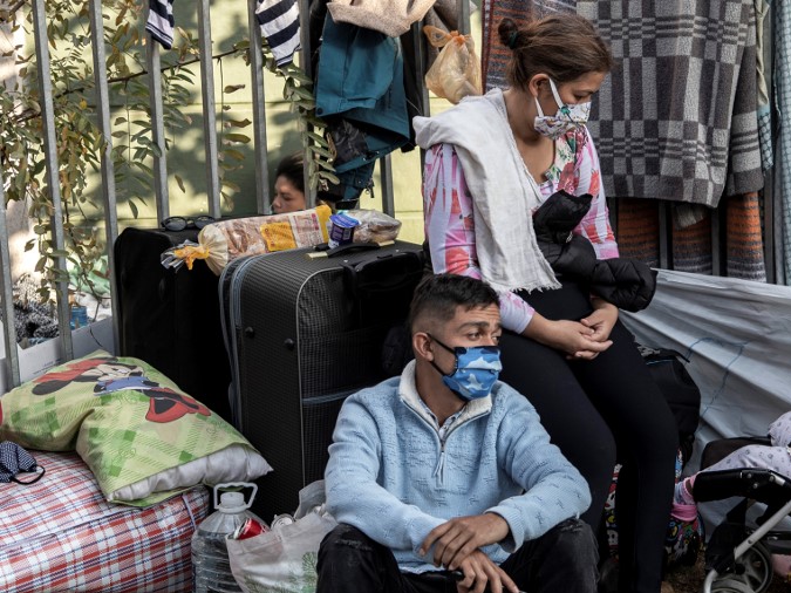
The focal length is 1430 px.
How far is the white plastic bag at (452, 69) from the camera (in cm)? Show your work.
Edge pixels: (452, 31), (452, 104)
Actual size ~ 25.2 cm
Apparent size = 104 - 31 = 73 px
Depth = focal length * actual size / apparent size = 1430 * 25.2 / 73 = 493.6 cm
